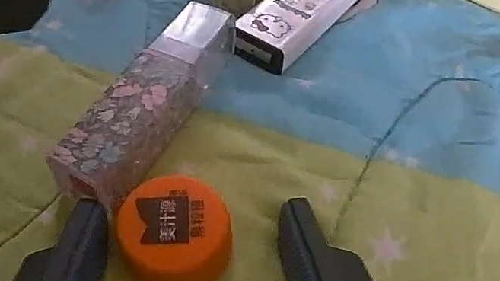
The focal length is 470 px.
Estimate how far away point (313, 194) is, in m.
0.13
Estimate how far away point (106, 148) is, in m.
0.13
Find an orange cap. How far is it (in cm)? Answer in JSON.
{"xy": [176, 232], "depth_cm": 11.4}
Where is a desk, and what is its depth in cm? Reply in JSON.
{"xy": [434, 177], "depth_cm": 13.4}
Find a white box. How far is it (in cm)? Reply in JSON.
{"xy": [305, 10], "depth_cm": 17.8}
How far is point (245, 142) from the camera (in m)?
0.15
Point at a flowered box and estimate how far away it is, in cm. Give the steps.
Pixel: (145, 101)
Endpoints: (117, 77), (177, 132)
Apparent span = √((177 − 117)² + (132 − 77)²) = 81 px
Real span ≈ 2.5 cm
Depth = focal length × real span / apparent span = 470 × 2.5 / 81 = 14.5 cm
